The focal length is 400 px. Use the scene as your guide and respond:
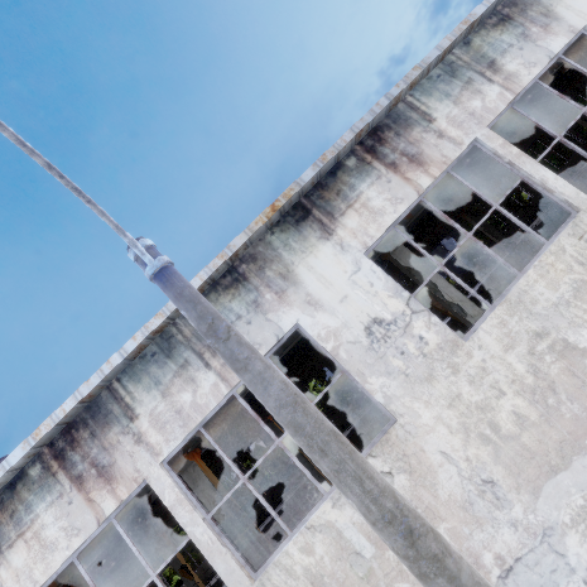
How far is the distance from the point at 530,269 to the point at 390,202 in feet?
10.1

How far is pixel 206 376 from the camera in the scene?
8.24 metres

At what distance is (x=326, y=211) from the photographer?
28.6 feet

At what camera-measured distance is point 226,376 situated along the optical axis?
819 cm

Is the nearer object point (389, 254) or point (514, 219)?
point (514, 219)

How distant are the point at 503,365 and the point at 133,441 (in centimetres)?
722

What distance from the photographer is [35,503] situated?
8.09 m

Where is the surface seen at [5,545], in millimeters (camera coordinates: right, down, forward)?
(-5327, 4634, 7987)

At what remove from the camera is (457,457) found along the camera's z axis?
7.45 m

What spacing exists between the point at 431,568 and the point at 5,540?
840 centimetres

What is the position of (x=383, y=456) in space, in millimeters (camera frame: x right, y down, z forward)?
(1640, 2928, 7587)

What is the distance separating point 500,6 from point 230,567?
1351 cm

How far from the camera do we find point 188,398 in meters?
8.19

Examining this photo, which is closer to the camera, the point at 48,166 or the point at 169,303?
the point at 48,166

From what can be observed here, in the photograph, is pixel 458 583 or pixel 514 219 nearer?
pixel 458 583

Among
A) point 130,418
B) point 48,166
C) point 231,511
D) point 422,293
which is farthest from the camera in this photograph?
point 422,293

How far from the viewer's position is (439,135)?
880 centimetres

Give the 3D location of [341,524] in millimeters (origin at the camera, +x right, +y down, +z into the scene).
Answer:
(853, 4023, 7438)

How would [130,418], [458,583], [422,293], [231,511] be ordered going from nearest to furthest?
[458,583]
[130,418]
[231,511]
[422,293]

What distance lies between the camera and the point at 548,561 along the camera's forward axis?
699 cm

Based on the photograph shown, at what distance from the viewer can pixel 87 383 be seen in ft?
26.3

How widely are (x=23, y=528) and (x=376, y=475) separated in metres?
7.90

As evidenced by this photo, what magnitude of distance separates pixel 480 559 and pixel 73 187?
8226 millimetres
